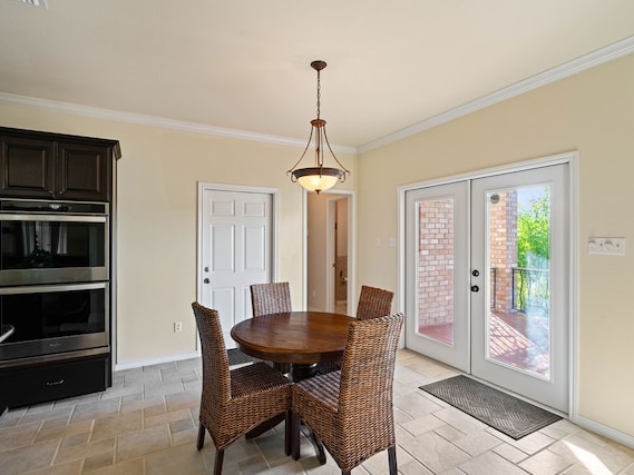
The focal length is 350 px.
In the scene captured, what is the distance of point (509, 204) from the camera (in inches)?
122

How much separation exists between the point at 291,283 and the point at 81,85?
2952 mm

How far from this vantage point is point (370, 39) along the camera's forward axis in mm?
2247

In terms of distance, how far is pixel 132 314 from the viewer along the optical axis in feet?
11.8

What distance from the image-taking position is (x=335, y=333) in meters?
2.38

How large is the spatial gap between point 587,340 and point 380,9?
2.65m

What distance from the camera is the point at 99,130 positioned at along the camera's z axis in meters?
3.49

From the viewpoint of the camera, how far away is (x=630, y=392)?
231 cm

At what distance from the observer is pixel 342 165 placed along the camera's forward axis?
16.0 ft

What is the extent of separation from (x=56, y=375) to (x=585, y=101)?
4.61 metres

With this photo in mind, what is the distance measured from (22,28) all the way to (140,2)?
880 millimetres

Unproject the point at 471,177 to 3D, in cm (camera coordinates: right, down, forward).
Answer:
(150, -58, 336)

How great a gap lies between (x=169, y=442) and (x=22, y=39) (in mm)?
2828

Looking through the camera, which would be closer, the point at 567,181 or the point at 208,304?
the point at 567,181

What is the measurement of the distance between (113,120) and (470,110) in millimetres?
3580

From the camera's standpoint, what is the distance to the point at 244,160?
4.20 metres

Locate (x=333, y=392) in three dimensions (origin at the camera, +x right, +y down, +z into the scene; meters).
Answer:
(0.10, 0.90, 2.01)

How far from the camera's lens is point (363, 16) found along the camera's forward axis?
201cm

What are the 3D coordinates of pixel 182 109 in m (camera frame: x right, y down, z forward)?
(-1.35, -1.28, 3.46)

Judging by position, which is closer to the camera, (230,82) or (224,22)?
(224,22)

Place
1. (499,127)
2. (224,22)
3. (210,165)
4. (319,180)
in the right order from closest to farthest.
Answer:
(224,22) → (319,180) → (499,127) → (210,165)

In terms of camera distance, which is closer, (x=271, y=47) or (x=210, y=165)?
(x=271, y=47)

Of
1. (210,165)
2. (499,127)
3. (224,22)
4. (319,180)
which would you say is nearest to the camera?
(224,22)
